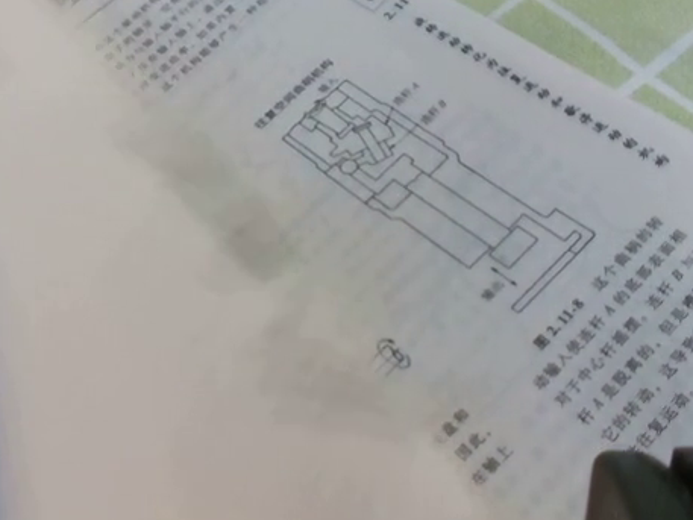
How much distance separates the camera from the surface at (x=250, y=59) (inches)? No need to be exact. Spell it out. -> ten inches
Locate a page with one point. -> (x=423, y=202)
